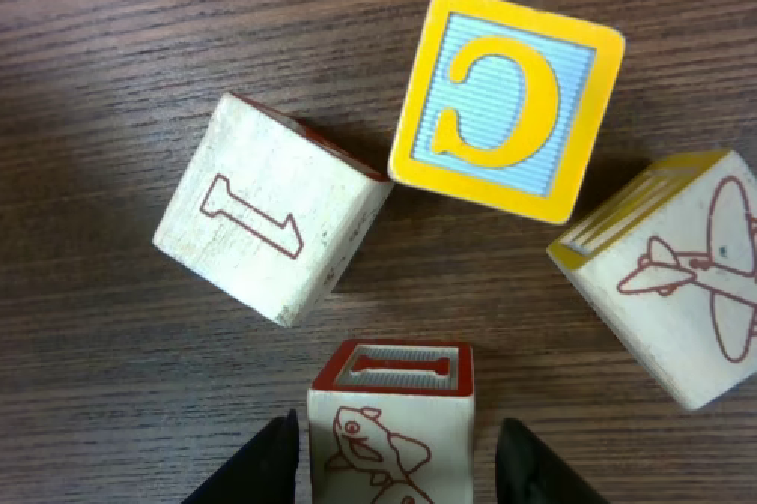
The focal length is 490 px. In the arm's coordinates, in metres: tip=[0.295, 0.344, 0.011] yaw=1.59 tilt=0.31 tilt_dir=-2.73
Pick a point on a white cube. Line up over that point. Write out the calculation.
White cube: pixel (390, 393)
Going straight down, the gripper lands at: (396, 441)
Offset right in the image ≈ 0.000 m
Offset up in the image ≈ 0.013 m
Image right, in the arm's axes = (cos(yaw), sin(yaw)) = (cos(1.59), sin(1.59)) = (-0.019, 1.000)
Image up, in the arm's axes = (-sin(yaw), cos(yaw)) = (-1.000, -0.019)
Move = offset right × image right + offset up × image up = 0.000 × (-0.019, 1.000) + 0.013 × (-1.000, -0.019) = (-0.013, 0.000) m
Goal = tip + move = (0.295, 0.344) + (-0.013, 0.000) = (0.282, 0.344) m
Distance to move = √((-0.013)² + 0.000²) = 0.013 m
Lined up already (within 0.02 m)? 0.013 < 0.02, so yes
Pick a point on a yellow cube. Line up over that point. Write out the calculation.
Yellow cube: pixel (516, 65)
Going straight down, the gripper lands at: (396, 441)
Offset right in the image ≈ 0.019 m
Offset up in the image ≈ 0.067 m
Image right, in the arm's axes = (cos(yaw), sin(yaw)) = (cos(1.59), sin(1.59)) = (-0.019, 1.000)
Image up, in the arm's axes = (-sin(yaw), cos(yaw)) = (-1.000, -0.019)
Move = offset right × image right + offset up × image up = 0.019 × (-0.019, 1.000) + 0.067 × (-1.000, -0.019) = (-0.067, 0.018) m
Goal = tip + move = (0.295, 0.344) + (-0.067, 0.018) = (0.228, 0.362) m
Distance to move = √((-0.067)² + 0.018²) = 0.069 m
Lined up already (within 0.02 m)? 0.069 ≥ 0.02, so no
